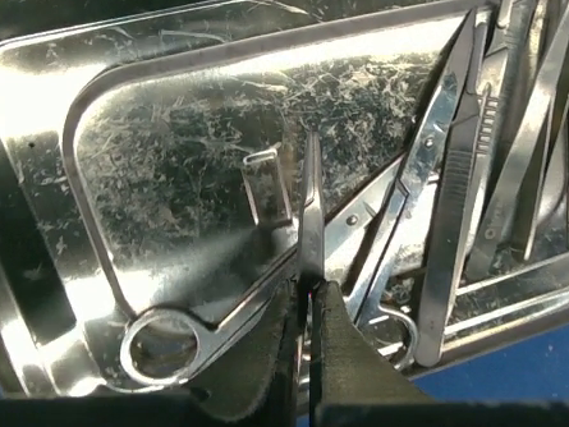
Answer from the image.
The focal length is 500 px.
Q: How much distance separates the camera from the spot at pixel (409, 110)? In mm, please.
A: roughly 167 millimeters
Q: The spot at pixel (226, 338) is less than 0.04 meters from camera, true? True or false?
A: false
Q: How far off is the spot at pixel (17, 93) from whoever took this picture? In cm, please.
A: roughly 15.0 centimeters
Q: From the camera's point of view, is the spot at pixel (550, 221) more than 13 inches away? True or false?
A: false
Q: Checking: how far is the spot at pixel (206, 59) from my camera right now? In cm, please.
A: roughly 15.4 centimeters
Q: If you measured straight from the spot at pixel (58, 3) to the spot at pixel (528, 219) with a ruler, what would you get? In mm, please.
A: roughly 171 millimeters
